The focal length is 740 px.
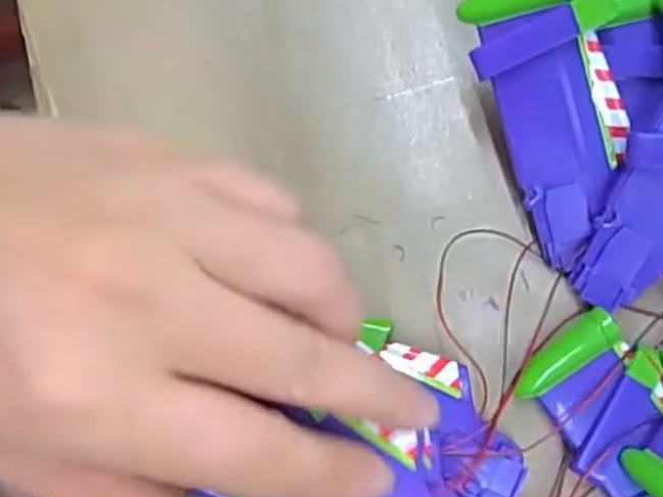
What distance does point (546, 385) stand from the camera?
223mm

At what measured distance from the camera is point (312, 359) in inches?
6.59

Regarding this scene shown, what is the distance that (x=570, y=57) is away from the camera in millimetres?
220

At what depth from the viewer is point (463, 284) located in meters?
0.243

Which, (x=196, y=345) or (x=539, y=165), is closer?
(x=196, y=345)

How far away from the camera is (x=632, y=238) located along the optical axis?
218 mm

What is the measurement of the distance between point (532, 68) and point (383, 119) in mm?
59

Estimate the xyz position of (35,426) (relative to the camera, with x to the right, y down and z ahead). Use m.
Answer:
(-0.053, 0.033, 0.144)

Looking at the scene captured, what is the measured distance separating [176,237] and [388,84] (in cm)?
12.9

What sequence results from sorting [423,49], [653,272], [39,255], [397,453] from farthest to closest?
[423,49], [653,272], [397,453], [39,255]

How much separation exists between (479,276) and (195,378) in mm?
119

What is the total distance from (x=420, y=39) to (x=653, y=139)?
0.095m

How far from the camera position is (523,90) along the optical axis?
8.87 inches

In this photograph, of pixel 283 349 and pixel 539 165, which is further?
pixel 539 165

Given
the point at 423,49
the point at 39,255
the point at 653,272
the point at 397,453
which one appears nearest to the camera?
the point at 39,255

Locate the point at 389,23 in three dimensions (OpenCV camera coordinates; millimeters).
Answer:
(21, -81, 268)

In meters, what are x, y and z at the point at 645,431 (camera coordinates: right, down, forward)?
(0.095, 0.056, 0.214)

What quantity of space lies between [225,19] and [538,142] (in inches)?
4.92

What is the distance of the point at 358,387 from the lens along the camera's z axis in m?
0.173

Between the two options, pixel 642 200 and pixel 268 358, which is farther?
pixel 642 200

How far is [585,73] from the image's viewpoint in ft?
0.723

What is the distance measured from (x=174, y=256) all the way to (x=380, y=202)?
112mm

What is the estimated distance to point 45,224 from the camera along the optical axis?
0.150 meters
